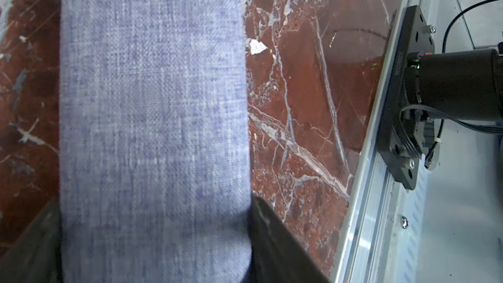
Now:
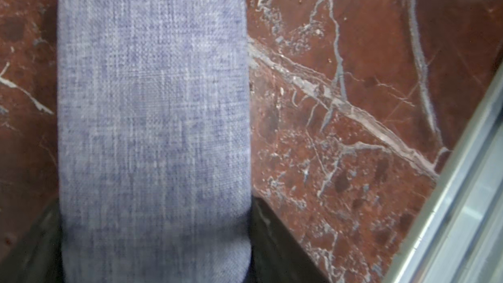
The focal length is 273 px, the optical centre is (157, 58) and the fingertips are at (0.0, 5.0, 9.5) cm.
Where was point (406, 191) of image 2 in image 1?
[333, 212]
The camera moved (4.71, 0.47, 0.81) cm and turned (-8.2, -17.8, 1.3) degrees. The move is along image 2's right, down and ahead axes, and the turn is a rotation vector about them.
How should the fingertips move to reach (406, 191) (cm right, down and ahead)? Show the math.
In image 1: (333, 212)
Lens distortion: small
Corrected for the turn = (333, 212) rotated by (8.2, 17.8, -1.3) degrees = (470, 196)
Shift in x = 470 − 406 = 64 px
Pixels from centre = 470 − 157 = 313 px
Depth = (focal length × move right − pixels from centre × move ahead) ÷ shift = (273 × 4.71 − 313 × 0.81) ÷ 64 = (1285.83 − 253.53) ÷ 64 = 1032.3 ÷ 64 = 16.1 cm
Right of the camera ≈ 14.7 cm
Down from the camera ≈ 7.4 cm
From the fingertips = (right, down, depth) − fingertips = (14.7, 7.4, 16.1) − (0.0, 5.0, 9.5) = (14.7, 2.4, 6.6) cm
Is that point where the fingertips would close? no
